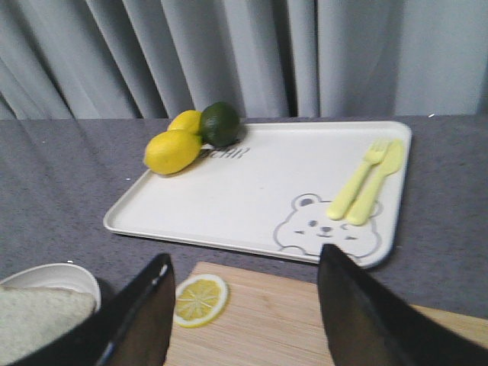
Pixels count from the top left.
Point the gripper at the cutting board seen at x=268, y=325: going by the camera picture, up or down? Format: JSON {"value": "down"}
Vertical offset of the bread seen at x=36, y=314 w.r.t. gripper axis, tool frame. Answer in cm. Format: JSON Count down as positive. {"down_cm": 18.3}
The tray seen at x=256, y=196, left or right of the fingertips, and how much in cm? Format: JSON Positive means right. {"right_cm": 1.4}
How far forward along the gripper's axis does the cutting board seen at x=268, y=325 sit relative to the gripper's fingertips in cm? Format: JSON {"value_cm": 16.5}
